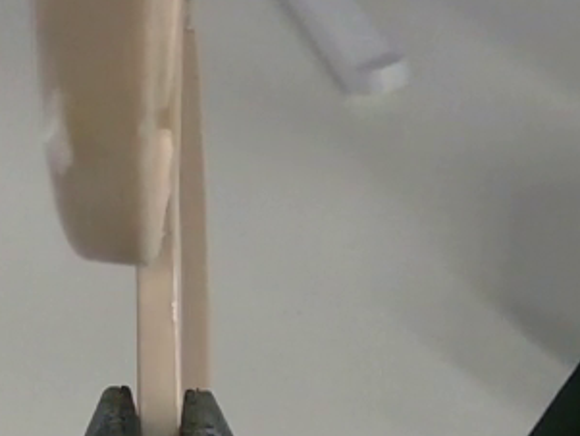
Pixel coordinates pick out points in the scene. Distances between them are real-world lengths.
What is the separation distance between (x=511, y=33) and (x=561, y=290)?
18.5cm

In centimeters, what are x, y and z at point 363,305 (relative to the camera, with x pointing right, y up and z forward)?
(3.9, -4.9, 46.6)

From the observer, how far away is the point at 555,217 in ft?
1.716

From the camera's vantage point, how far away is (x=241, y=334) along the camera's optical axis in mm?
442

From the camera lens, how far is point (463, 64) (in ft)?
1.856

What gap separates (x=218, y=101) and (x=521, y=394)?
0.796ft

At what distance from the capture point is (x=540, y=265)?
1.655 feet

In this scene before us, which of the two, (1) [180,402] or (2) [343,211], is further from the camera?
(2) [343,211]

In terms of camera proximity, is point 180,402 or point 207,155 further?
point 207,155

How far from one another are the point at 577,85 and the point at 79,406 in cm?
38.1

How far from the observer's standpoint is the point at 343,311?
462mm

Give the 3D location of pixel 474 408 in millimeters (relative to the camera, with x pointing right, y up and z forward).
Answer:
(98, -102, 451)

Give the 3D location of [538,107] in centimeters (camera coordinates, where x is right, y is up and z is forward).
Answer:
(15.5, 6.8, 56.2)

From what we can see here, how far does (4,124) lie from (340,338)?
22.9 centimetres

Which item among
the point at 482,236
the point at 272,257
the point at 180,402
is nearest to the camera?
the point at 180,402

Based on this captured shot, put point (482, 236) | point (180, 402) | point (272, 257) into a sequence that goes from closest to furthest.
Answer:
point (180, 402), point (272, 257), point (482, 236)

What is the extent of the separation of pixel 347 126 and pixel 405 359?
15.1 cm

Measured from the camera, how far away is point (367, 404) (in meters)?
0.439

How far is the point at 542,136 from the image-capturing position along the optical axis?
0.551 meters

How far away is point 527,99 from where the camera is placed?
0.562 m

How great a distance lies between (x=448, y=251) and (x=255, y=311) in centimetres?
12.1

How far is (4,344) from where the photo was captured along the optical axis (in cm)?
41.1
